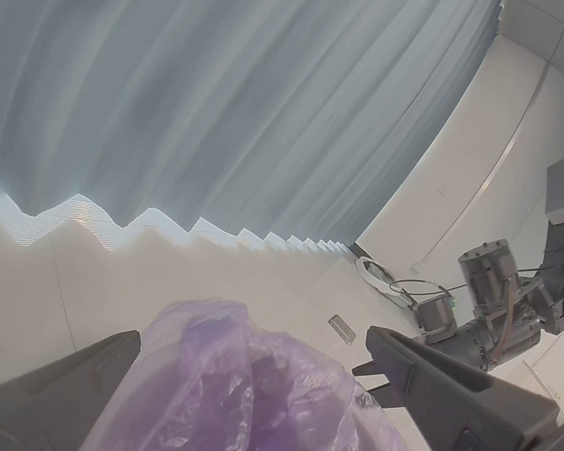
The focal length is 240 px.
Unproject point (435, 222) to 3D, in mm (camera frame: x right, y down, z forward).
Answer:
(1367, -17, 2027)

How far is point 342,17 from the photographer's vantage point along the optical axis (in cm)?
51.8

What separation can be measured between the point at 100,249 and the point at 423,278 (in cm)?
236.8

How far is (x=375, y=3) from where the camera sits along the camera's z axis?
0.547 m

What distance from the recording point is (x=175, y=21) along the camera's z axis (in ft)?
1.037

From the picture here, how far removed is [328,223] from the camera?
1.486 metres

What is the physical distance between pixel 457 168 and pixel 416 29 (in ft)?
5.134

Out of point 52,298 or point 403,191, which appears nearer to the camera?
point 52,298

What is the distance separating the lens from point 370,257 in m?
2.273

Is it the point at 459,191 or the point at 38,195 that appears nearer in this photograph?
the point at 38,195

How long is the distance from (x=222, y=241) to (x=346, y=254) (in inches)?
55.02

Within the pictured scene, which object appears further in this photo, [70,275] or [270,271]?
[270,271]

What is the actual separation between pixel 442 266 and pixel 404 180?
0.833 metres

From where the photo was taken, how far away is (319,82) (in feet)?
2.130

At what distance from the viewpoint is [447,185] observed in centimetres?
196.6

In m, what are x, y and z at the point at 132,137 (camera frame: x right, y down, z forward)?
(-0.303, -0.181, 0.424)

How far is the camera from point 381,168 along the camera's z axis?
1.478 meters

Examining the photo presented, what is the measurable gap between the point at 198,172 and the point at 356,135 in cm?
69.5

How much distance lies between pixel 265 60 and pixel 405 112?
38.12 inches

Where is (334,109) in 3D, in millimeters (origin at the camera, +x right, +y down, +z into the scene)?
(182, -385, 769)

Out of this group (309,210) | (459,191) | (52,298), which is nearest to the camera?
(52,298)

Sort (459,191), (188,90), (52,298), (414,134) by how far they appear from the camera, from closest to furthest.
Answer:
1. (52,298)
2. (188,90)
3. (414,134)
4. (459,191)

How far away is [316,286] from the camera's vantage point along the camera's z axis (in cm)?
104.9
